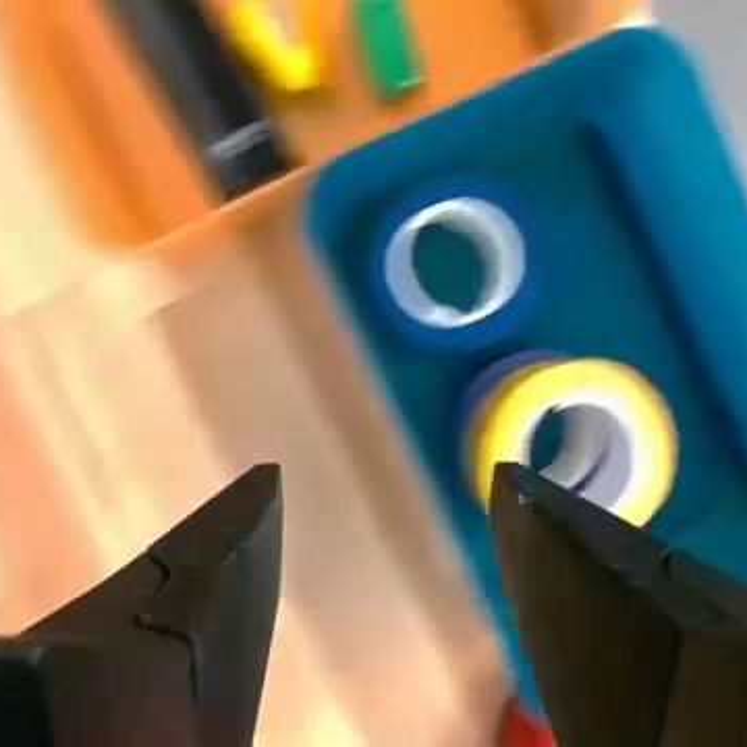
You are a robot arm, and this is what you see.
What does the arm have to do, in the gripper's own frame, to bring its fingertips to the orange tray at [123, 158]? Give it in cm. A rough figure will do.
Left: 9 centimeters, then up: 4 centimeters, then forward: 17 centimeters.
